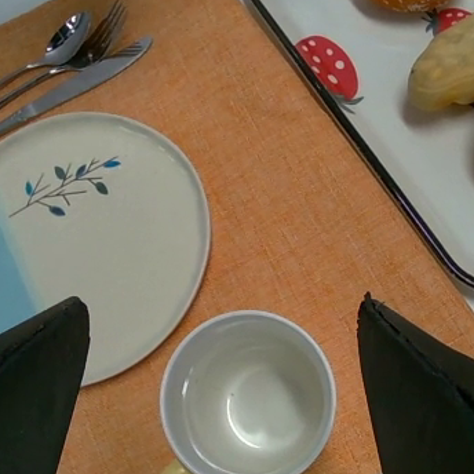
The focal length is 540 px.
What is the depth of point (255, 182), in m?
0.387
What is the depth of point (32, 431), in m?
0.107
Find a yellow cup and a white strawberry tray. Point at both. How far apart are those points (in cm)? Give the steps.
Yellow cup: pixel (247, 392), depth ≈ 33.4 cm
White strawberry tray: pixel (353, 50), depth ≈ 42.1 cm
Offset in the image plane ≈ 25.9 cm
Depth offset = 42.1 − 33.4 = 8.7 cm
Total distance = √(offset in the image plane² + depth offset²) = √(25.9² + 8.7²) = 27.3 cm
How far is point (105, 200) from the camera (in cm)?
39.5
